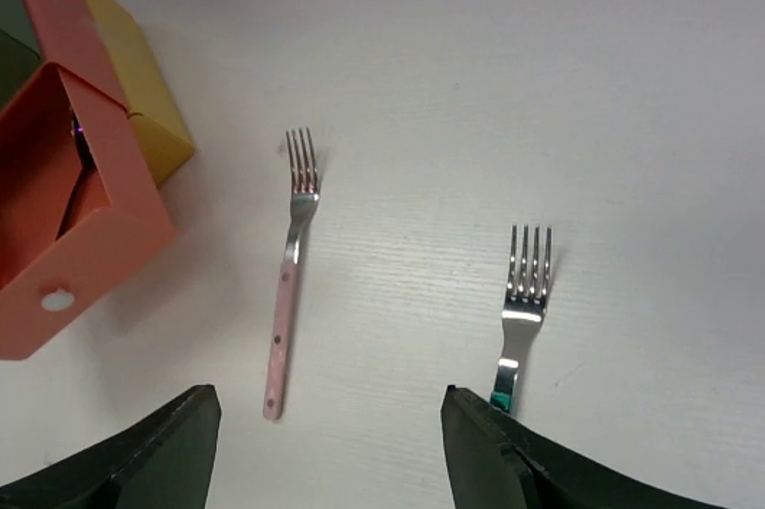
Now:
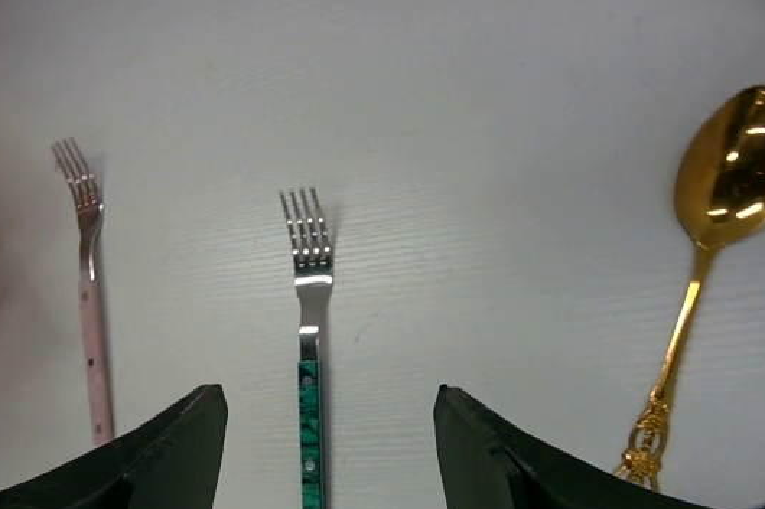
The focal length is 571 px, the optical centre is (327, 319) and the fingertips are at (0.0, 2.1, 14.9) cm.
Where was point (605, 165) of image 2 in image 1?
out of view
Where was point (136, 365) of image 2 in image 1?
[319, 353]
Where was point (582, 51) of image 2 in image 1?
out of view
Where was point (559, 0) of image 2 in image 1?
out of view
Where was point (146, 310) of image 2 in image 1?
[341, 304]
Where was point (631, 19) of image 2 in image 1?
out of view
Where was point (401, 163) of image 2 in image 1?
[644, 223]
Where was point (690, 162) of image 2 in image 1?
out of view
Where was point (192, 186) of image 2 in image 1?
[414, 197]
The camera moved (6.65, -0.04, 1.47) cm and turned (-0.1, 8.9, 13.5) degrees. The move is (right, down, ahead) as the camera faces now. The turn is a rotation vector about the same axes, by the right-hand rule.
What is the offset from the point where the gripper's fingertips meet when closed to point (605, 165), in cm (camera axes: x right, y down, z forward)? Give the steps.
Match in image 1: out of view, so can't triangulate
Depth by eye ≈ 27.8 cm
Right of the camera ≈ 13.7 cm
Down from the camera ≈ -7.6 cm
Offset = (right, down, depth) - fingertips = (13.7, -7.6, 27.8) - (0.0, 2.1, 14.9) = (13.7, -9.7, 12.9) cm
Between the fingers? no
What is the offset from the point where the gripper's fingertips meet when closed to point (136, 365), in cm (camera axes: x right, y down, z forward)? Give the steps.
Match in image 1: (319, 353)
Lens distortion: small
With the camera's turn undone = (319, 353) rotated by (0.1, -8.9, -13.5) degrees = (238, 364)
Parallax in x = 238 - 136 = 102 px
Pixels from centre = 238 - 327 = -89 px
Depth = (focal length × move right - pixels from centre × move ahead) / parallax = (571 × 6.65 - (-89) × 1.47) / 102 = (3797.15 - (-130.83)) / 102 = 3927.98 / 102 = 38.5 cm
Right of the camera = (x - centre x) × depth / focal length = (136 - 327) × 38.5 / 571 = -12.9 cm
Down from the camera = (y - centre y) × depth / focal length = (365 - 319) × 38.5 / 571 = 3.1 cm
Offset = (right, down, depth) - fingertips = (-12.9, 3.1, 38.5) - (0.0, 2.1, 14.9) = (-12.9, 1.0, 23.6) cm
Between the fingers? no
